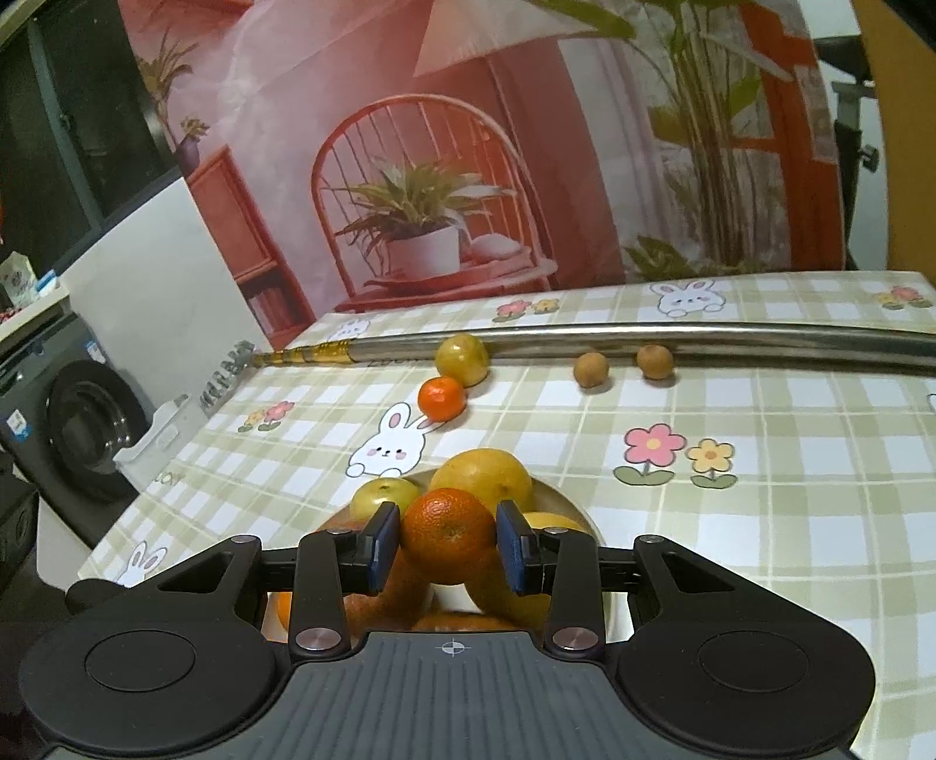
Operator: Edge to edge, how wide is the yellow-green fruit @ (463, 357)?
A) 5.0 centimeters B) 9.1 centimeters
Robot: A
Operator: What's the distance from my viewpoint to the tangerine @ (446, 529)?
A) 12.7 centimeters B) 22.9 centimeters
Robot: A
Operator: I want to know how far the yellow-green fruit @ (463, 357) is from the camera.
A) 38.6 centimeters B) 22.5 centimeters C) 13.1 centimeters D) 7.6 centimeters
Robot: A
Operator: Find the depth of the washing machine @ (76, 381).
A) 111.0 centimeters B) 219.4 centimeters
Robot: A
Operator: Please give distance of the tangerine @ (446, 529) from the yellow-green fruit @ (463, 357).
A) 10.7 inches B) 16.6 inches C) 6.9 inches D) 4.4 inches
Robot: A
